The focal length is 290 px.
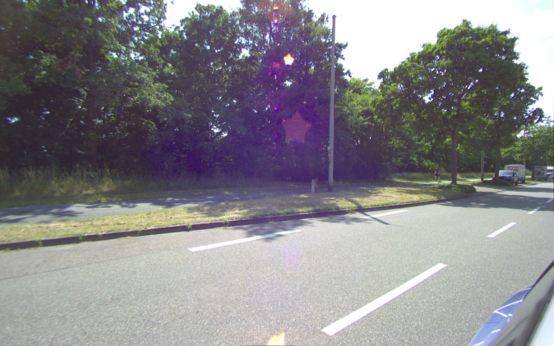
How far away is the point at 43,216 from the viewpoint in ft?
25.4

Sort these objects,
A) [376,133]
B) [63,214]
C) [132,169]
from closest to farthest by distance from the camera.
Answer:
1. [63,214]
2. [132,169]
3. [376,133]

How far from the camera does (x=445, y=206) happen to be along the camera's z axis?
1260 cm

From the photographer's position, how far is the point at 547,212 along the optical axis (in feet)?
34.1

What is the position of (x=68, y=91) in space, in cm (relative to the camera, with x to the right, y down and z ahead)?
(-1043, -382, 1461)

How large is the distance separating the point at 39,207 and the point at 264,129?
45.8 feet

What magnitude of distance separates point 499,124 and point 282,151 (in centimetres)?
2427

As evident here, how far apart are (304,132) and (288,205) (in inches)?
462

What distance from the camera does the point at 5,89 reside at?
10.2m

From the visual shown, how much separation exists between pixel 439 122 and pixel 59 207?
2262 centimetres

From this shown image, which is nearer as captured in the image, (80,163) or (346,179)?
(80,163)

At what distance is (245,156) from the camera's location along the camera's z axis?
19.3m

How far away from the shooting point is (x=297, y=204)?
1056 centimetres

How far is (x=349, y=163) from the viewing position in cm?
2779

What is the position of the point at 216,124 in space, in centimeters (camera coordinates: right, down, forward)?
(-430, -333, 2169)

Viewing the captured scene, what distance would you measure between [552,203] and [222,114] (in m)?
18.4

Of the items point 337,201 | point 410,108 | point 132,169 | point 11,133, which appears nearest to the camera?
point 337,201

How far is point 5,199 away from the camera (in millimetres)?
10194

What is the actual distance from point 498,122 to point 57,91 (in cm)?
3666

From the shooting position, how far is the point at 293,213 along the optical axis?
9118 millimetres

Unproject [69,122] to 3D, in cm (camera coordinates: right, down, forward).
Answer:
(-1007, -227, 1416)

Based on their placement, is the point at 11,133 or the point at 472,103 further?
the point at 472,103

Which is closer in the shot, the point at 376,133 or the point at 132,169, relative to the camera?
the point at 132,169
